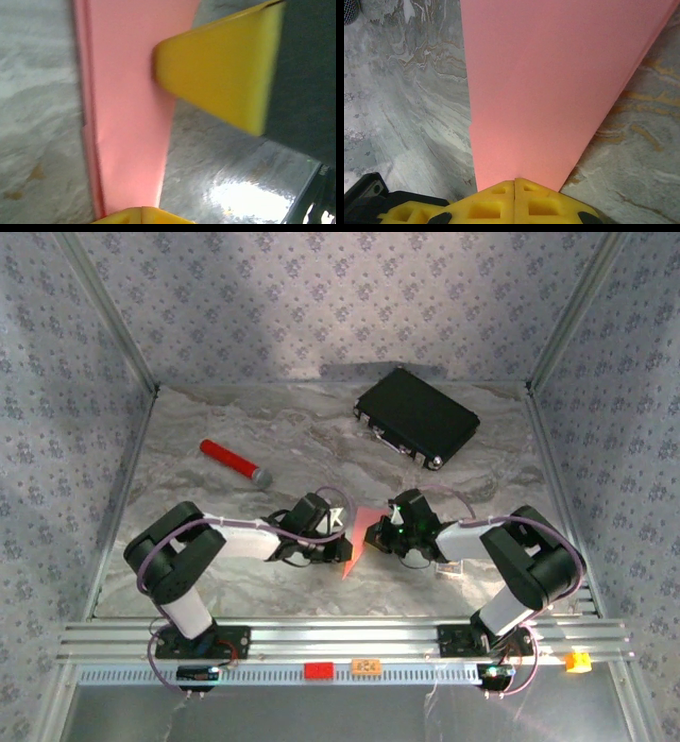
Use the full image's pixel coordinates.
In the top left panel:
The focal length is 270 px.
To touch the paper at (133, 80), the robot must shift its gripper 0.3 centimeters to the left, 4.5 centimeters up and 1.9 centimeters forward.
